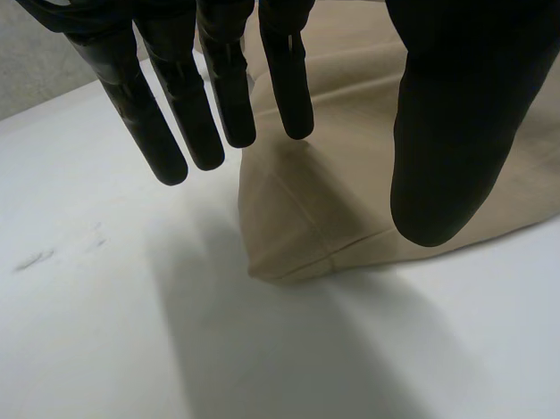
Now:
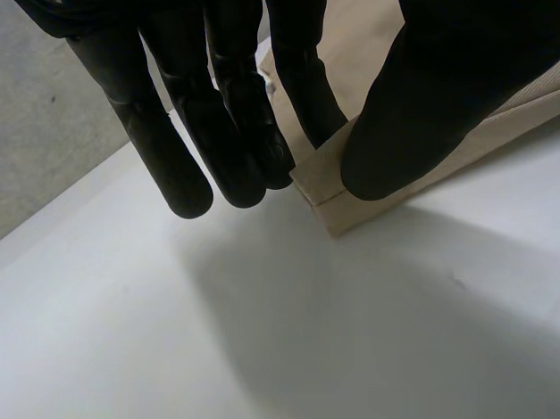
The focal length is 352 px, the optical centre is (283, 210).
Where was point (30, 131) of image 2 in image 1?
[57, 40]
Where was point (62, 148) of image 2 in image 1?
[77, 58]
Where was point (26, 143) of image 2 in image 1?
[52, 47]
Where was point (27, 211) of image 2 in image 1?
[42, 97]
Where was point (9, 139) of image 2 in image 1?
[41, 42]
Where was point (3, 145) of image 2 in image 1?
[35, 45]
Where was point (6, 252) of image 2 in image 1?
[24, 121]
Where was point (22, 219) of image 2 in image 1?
[38, 102]
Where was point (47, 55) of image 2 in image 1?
out of view
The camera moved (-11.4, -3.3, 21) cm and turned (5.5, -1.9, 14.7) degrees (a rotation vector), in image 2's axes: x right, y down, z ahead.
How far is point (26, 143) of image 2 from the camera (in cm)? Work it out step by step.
Same point in image 1: (52, 47)
Lens distortion: small
Without the rotation = (52, 47) rotated by (-5.5, 1.9, -14.7) degrees = (47, 147)
Disparity in x = 47 - 26 = 21 px
Pixels from centre = 47 - 283 = -236 px
Depth = (focal length * move right - pixels from centre * move ahead) / disparity = (352 * (-11.4) - (-236) * 21) / 21 = (-4012.8 - (-4956)) / 21 = 943.2 / 21 = 44.9 cm
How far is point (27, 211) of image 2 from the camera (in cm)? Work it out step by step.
Same point in image 1: (42, 97)
Lens distortion: small
Without the rotation = (42, 97) rotated by (-5.5, 1.9, -14.7) degrees = (47, 195)
Disparity in x = 47 - 27 = 20 px
Pixels from centre = 47 - 283 = -236 px
Depth = (focal length * move right - pixels from centre * move ahead) / disparity = (352 * (-11.4) - (-236) * 21) / 20 = (-4012.8 - (-4956)) / 20 = 943.2 / 20 = 47.2 cm
